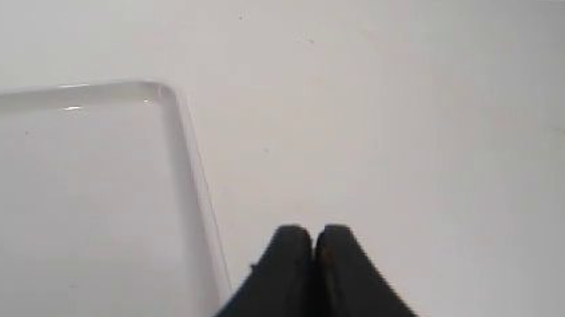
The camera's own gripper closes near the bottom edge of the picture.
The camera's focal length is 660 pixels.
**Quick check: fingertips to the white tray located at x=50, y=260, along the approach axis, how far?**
Around 8.1 in

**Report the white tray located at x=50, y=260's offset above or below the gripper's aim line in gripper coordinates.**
Down by 4.6 in

